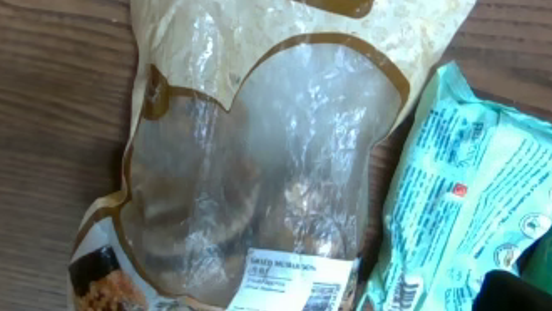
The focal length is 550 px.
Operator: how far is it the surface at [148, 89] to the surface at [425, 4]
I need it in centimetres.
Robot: about 12.2 cm
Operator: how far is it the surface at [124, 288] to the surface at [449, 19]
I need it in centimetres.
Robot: about 18.2 cm
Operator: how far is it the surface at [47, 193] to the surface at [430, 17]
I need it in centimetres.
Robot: about 19.1 cm
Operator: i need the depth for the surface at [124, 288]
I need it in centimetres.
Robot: about 23.4 cm
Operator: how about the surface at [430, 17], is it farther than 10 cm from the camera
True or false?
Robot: true
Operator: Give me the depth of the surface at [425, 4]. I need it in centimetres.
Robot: about 23.5 cm
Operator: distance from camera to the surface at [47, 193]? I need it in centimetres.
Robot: about 25.0 cm
